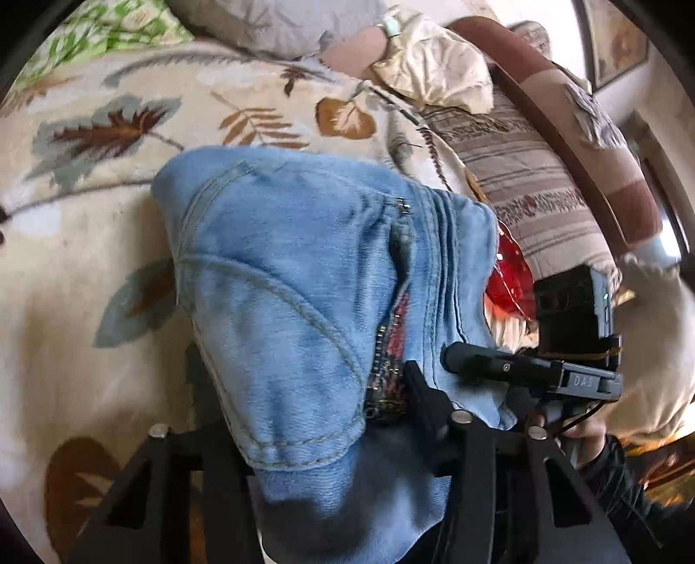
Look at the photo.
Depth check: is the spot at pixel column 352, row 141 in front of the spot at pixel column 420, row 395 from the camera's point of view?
No.
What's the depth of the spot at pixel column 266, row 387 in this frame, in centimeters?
Approx. 6.8 centimeters.
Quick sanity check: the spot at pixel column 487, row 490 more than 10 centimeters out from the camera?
No.
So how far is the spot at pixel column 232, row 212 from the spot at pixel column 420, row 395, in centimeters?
Approx. 9.2 centimeters.
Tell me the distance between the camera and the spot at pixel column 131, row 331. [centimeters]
Approx. 9.8 centimeters.
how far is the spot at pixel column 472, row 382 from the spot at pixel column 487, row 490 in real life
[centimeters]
Approx. 11.4 centimeters.
